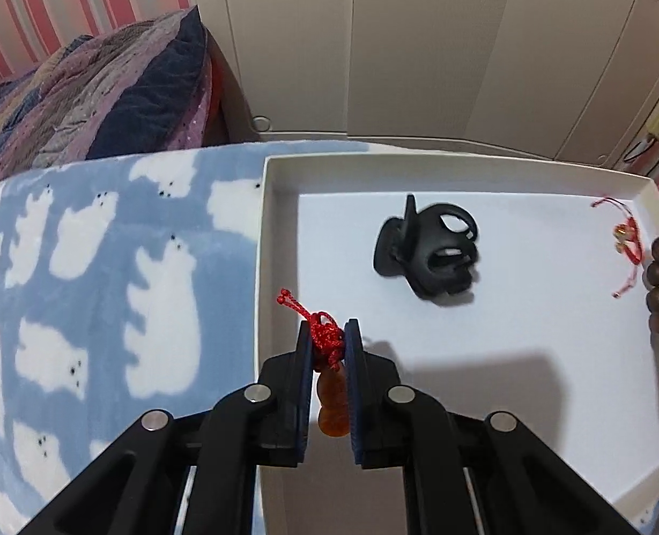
Let me know the depth of the blue blanket @ column 76, row 314. Round it. 16 cm.
Calculate the distance from the blue blanket @ column 76, row 314 to the white tray @ column 261, row 283. Round it. 13 cm.
From the viewpoint of this shot, is the white tray @ column 261, row 283 under 6 cm away? No.
